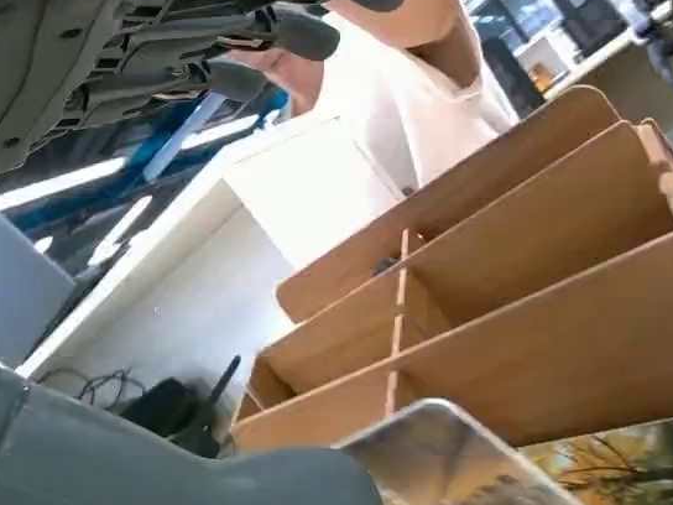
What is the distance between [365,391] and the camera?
0.18 m

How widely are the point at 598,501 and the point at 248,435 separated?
0.14 metres

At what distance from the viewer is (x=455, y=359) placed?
155mm

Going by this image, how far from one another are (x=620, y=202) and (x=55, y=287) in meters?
0.53

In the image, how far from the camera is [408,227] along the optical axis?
23.6 centimetres

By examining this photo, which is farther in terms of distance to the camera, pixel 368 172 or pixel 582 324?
pixel 368 172

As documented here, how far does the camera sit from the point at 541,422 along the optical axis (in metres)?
0.15

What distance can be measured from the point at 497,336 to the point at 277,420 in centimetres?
10.1

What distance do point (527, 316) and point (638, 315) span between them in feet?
0.08

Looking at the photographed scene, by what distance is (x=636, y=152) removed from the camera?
0.16 meters

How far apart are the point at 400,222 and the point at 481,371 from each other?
9.8 cm

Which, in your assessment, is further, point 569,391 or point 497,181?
point 497,181

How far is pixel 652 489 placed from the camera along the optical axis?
0.12 m

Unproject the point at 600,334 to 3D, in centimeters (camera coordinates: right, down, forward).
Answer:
(6.5, 2.0, 13.1)

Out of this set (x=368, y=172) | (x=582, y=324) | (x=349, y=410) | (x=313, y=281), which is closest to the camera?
(x=582, y=324)

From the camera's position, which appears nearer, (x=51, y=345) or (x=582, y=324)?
(x=582, y=324)

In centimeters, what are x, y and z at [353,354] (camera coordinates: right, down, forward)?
(0.7, 4.5, 23.4)

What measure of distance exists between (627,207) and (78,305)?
53.9cm

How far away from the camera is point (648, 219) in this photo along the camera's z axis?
164 mm

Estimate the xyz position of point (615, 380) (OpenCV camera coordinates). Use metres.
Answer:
(0.070, 0.032, 0.135)

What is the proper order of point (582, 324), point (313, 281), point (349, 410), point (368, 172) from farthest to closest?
point (368, 172), point (313, 281), point (349, 410), point (582, 324)

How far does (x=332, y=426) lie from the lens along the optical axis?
0.638ft

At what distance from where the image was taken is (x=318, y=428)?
199 millimetres
